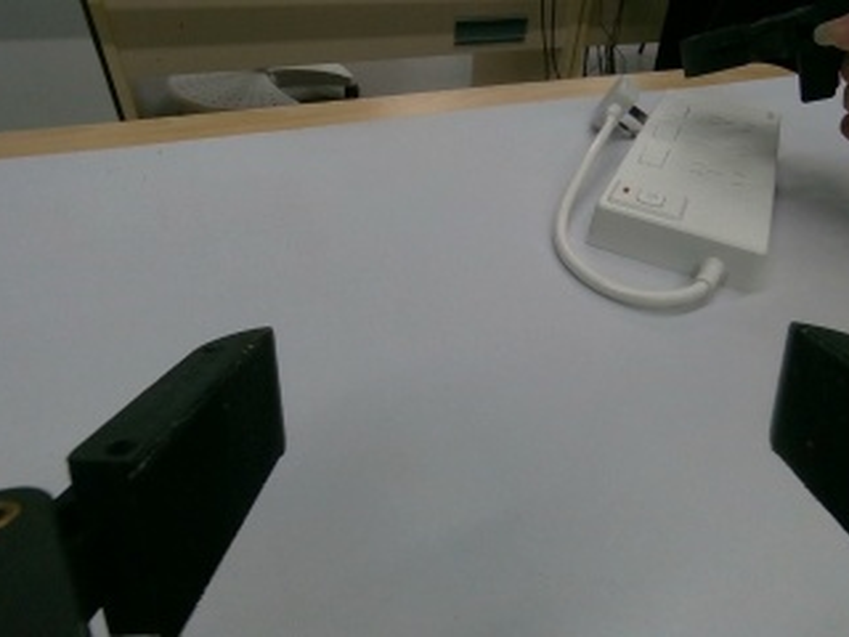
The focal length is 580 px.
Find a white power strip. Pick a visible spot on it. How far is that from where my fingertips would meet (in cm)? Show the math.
Where the fingertips would meet: at (513, 357), depth ~ 11.4 cm
White power strip: at (685, 205), depth ~ 30.4 cm
Forward = object depth - fingertip depth = 30.4 - 11.4 = 19.0 cm
Right of the fingertips ~ 10.7 cm
Down from the fingertips ~ -6.7 cm
Distance = sqrt(forward**2 + right**2 + down**2) = sqrt(19.0**2 + 10.7**2 + (-6.7)**2) = 22.8 cm
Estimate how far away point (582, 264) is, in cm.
28.8
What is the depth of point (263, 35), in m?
1.324
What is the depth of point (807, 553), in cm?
18.4
